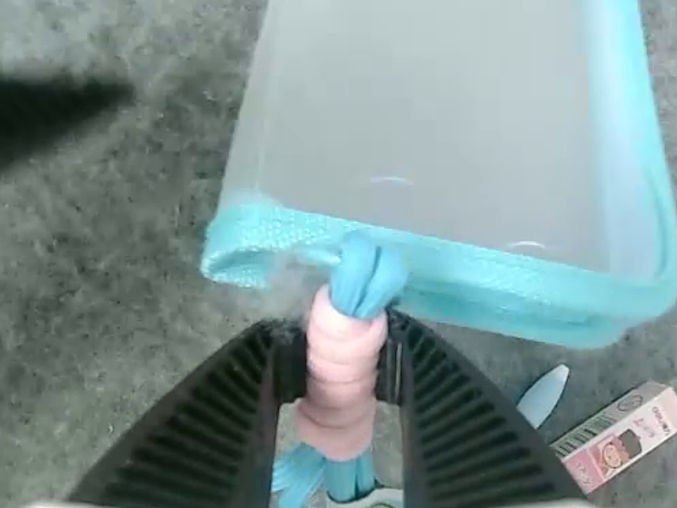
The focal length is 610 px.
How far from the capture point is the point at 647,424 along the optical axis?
22.3 centimetres

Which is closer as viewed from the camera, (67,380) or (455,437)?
(455,437)

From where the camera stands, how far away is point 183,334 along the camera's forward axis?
0.221 m

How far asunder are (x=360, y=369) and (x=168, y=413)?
0.122ft

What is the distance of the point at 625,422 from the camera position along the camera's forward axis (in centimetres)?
22.2

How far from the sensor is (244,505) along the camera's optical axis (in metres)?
0.085

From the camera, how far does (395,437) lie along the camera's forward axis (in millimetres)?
225

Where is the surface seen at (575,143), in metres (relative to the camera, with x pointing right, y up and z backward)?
(0.082, 0.038, -0.206)

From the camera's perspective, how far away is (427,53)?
21.2 centimetres

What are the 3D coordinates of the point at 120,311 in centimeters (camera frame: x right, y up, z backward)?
(-7.5, -2.0, -22.0)

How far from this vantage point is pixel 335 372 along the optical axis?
11.8 cm

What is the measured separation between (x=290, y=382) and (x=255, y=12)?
16.1 centimetres

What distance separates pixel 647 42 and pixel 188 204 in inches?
7.84

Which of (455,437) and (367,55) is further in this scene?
(367,55)

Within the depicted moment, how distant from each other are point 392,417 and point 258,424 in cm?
13.4

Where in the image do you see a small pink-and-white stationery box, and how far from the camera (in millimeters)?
(612, 437), 221 millimeters

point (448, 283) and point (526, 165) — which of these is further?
point (526, 165)

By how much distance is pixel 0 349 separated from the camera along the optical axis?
0.216 metres
